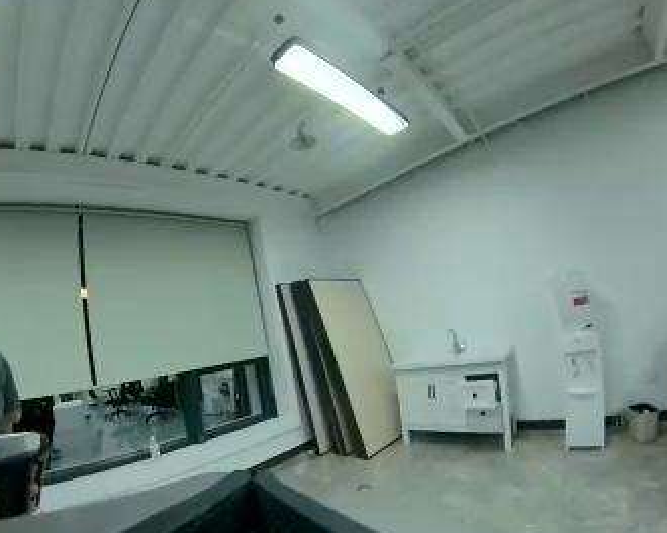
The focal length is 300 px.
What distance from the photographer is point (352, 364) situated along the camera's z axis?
117.75 inches

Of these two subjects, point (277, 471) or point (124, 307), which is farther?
point (277, 471)

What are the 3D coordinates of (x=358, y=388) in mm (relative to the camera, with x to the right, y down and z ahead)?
(280, 1184, 2885)

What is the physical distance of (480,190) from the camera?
10.097 feet

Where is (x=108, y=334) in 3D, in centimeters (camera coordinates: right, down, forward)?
(-179.9, 49.8, 198.8)

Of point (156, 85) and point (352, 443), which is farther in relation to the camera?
point (352, 443)

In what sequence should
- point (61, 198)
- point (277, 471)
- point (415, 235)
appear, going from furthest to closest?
point (415, 235) → point (277, 471) → point (61, 198)

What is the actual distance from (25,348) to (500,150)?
4473 millimetres

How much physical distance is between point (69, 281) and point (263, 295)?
77.23 inches

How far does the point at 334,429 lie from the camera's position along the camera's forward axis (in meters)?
2.834

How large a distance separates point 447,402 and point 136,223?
3317 mm

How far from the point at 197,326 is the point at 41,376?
1440mm

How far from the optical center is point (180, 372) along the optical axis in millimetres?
2386

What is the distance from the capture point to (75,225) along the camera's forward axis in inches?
79.98

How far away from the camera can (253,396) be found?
316.7cm

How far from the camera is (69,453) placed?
5.303 ft

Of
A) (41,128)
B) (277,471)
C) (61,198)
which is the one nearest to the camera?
(41,128)

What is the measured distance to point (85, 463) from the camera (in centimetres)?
163.2

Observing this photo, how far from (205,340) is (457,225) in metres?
2.781

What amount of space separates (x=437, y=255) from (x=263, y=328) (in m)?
2.034

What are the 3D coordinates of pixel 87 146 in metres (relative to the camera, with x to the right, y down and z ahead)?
(-1.869, -1.063, 1.925)

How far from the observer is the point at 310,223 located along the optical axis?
13.475 ft

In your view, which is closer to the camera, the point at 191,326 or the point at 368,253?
the point at 191,326
